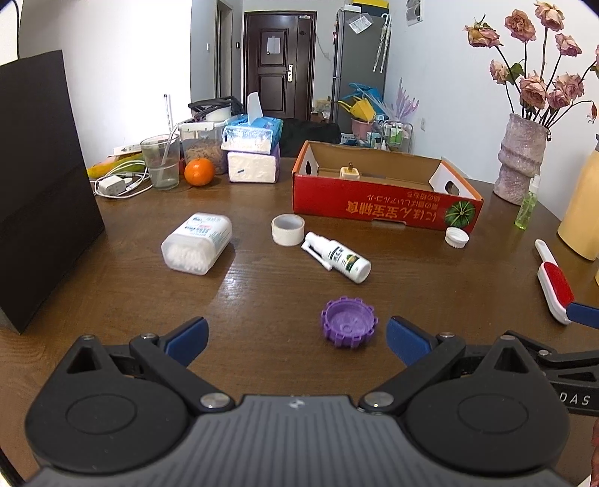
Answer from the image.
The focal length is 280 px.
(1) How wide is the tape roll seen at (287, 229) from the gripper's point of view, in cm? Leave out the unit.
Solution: 4.4
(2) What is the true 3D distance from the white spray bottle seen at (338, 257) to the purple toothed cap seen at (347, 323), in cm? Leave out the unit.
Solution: 9.0
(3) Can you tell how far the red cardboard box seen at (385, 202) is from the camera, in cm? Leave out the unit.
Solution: 41.9
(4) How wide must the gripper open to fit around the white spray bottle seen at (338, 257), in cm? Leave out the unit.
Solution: 3.5
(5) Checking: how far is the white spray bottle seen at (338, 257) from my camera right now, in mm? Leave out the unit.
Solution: 326
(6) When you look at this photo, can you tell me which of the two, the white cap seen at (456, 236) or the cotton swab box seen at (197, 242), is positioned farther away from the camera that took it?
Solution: white cap
